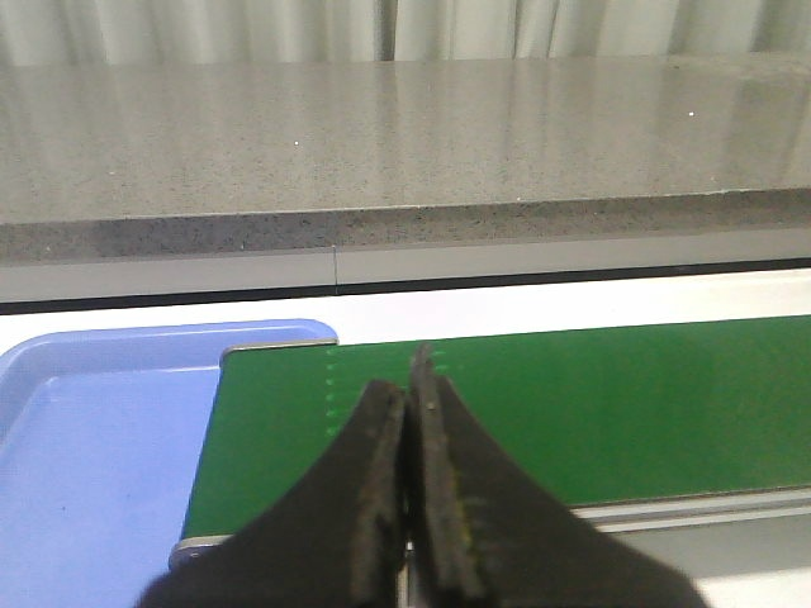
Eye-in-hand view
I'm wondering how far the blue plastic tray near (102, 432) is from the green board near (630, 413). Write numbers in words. Thirty-six centimetres
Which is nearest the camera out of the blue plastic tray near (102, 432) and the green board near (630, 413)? The green board
